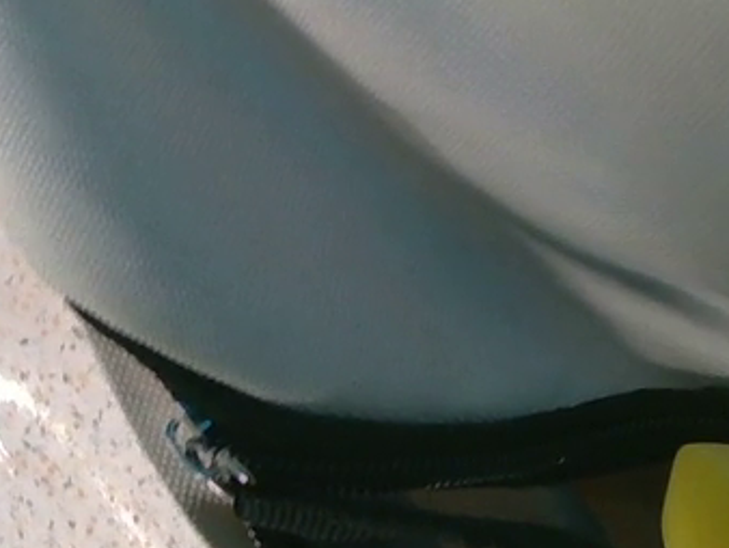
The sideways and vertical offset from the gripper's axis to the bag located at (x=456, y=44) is 2.1cm right and 3.4cm up.
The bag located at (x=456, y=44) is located 6.6cm from the end effector's fingertips.
